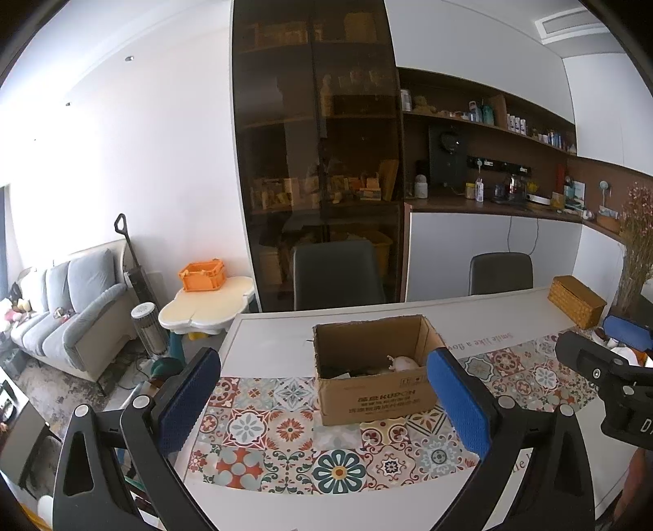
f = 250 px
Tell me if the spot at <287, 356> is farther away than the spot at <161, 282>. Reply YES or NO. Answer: NO
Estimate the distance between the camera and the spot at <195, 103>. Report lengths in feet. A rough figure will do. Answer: 4 feet
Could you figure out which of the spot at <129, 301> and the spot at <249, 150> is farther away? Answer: the spot at <129, 301>
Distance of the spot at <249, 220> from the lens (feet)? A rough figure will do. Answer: 4 feet
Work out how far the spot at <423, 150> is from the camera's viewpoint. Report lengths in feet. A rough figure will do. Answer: 5 feet
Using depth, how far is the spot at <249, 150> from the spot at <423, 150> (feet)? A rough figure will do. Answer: 3 feet
